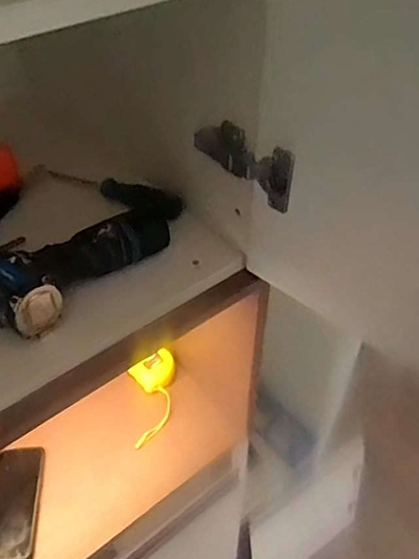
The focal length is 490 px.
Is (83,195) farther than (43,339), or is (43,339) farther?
(83,195)

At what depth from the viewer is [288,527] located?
166.8 cm

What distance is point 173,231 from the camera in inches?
21.91

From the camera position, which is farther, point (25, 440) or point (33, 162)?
point (25, 440)

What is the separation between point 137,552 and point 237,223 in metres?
0.648

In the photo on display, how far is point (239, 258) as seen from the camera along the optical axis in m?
0.555

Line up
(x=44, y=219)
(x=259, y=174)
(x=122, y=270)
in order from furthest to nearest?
(x=44, y=219) → (x=122, y=270) → (x=259, y=174)

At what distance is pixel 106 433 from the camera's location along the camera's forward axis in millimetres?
819

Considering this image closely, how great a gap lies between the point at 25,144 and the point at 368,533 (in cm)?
173.7

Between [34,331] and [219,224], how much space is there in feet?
0.778

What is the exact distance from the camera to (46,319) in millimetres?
446

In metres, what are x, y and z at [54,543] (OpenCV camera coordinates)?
(-0.228, 0.388, 0.701)

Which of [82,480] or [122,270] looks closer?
[122,270]

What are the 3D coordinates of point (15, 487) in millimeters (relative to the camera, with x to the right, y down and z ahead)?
(-302, 324, 740)

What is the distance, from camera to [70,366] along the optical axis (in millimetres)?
466

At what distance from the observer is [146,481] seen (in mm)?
789

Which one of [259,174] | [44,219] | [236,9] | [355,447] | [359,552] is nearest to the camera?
[236,9]

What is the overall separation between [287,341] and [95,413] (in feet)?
2.033

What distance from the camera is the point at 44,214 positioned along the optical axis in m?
0.588

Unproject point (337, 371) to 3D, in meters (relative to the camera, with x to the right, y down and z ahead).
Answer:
(0.323, 0.234, 1.251)

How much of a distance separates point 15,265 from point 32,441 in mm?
448

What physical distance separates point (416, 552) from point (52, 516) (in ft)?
5.104

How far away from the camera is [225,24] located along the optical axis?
40.4 cm
